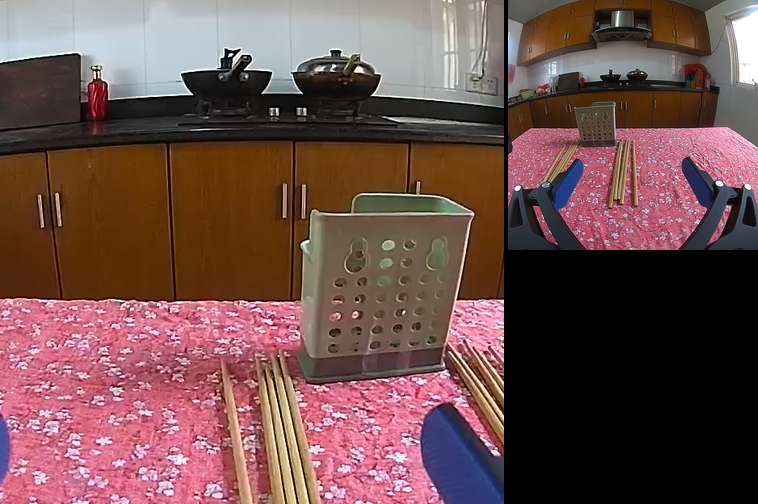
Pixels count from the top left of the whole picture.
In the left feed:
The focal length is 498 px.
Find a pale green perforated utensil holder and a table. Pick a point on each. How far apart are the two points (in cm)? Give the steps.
Pale green perforated utensil holder: at (386, 297), depth ≈ 37.9 cm
Table: at (75, 392), depth ≈ 39.1 cm
Difference across the image ≈ 26.4 cm
Depth difference = 39.1 − 37.9 = 1.2 cm
Straight-line distance = √(difference across the image² + depth difference²) = √(26.4² + 1.2²) = 26.4 cm
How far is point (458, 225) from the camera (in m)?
0.358
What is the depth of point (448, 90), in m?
1.950
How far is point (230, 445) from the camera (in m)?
0.329
